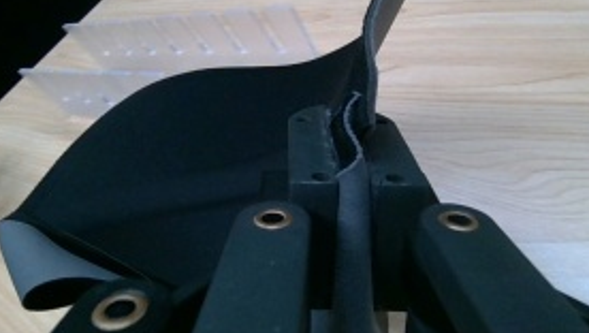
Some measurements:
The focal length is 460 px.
<question>Which is nearer in depth, the surface at (558, 276) or the surface at (425, 133)? Format: JSON</question>
<answer>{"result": "surface at (558, 276)"}</answer>
<question>Which is nearer in depth, the surface at (575, 201) or the surface at (43, 101)? Format: JSON</question>
<answer>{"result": "surface at (575, 201)"}</answer>
<question>Which is nearer in depth, the surface at (141, 35) or the surface at (425, 60)? Format: JSON</question>
<answer>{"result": "surface at (425, 60)"}</answer>
<question>Need depth of the surface at (517, 13) from the camera. In centimetres, please. Format: JSON</question>
<answer>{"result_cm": 29.6}</answer>
<question>Estimate the true distance between the surface at (517, 13) and the surface at (575, 201). In centimetres, please. Format: JSON</question>
<answer>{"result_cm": 14.4}</answer>
